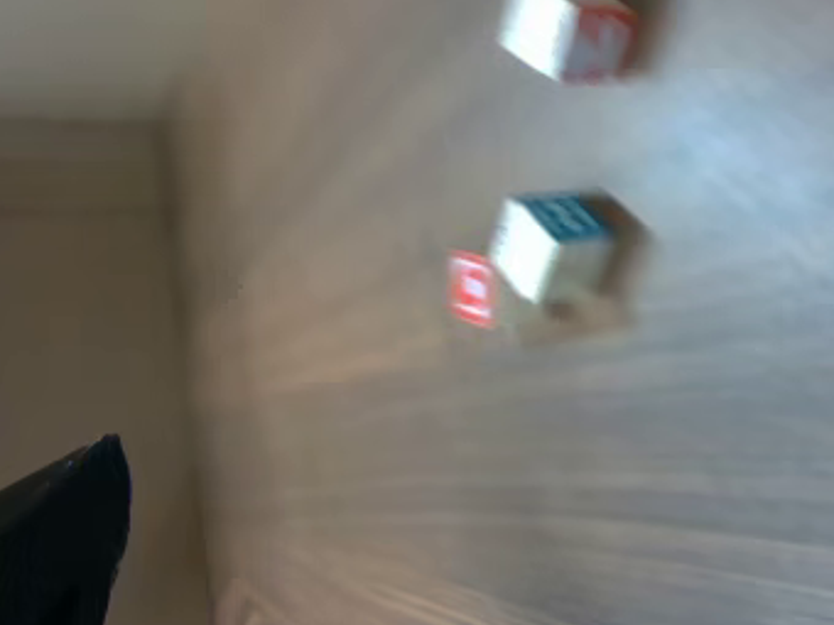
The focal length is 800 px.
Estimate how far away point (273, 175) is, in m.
0.65
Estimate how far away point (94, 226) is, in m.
0.97
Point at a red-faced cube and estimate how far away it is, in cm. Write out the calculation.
Pixel: (565, 33)
Opposite edges: (505, 21), (632, 46)
Size in pixels = sqrt((632 - 505)**2 + (46 - 21)**2) = 129 px
True size ~ 4.9 cm
Distance = focal length * true size / size in pixels = 800 * 4.9 / 129 = 30.4 cm
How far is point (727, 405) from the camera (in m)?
0.27
